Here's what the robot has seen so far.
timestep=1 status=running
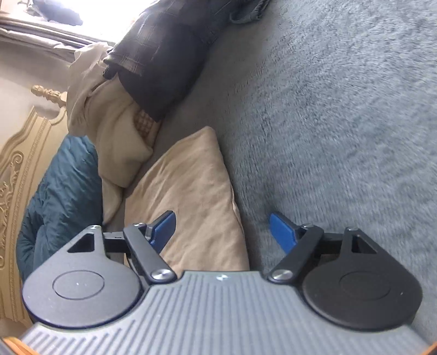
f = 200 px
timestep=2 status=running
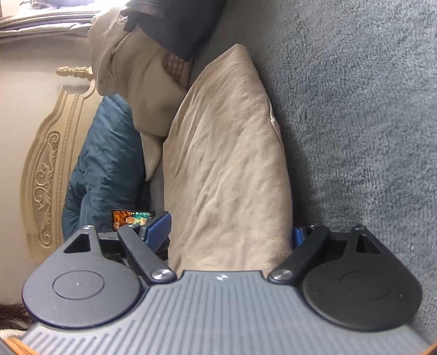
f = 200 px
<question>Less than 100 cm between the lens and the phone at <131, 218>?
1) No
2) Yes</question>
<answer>2</answer>
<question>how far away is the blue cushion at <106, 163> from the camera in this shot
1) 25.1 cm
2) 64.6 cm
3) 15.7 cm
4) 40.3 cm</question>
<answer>2</answer>
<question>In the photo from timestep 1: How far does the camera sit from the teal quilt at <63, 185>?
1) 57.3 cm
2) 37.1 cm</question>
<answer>1</answer>
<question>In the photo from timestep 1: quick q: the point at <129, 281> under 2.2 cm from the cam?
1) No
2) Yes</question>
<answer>1</answer>
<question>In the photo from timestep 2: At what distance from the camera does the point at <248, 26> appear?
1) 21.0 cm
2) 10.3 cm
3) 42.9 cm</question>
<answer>1</answer>
